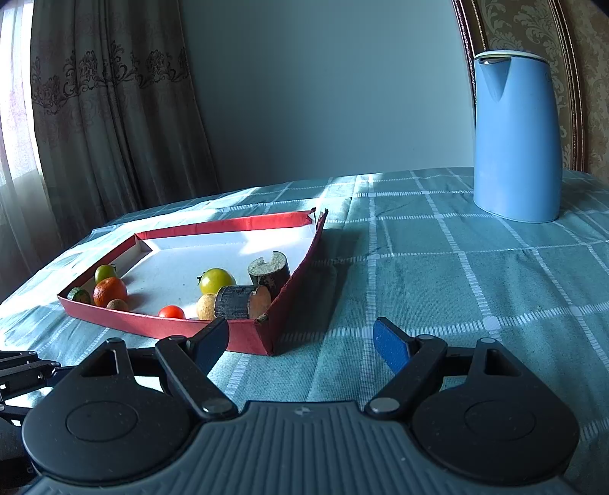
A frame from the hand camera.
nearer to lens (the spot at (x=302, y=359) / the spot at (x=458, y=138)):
spot at (x=302, y=359)
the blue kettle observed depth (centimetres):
26
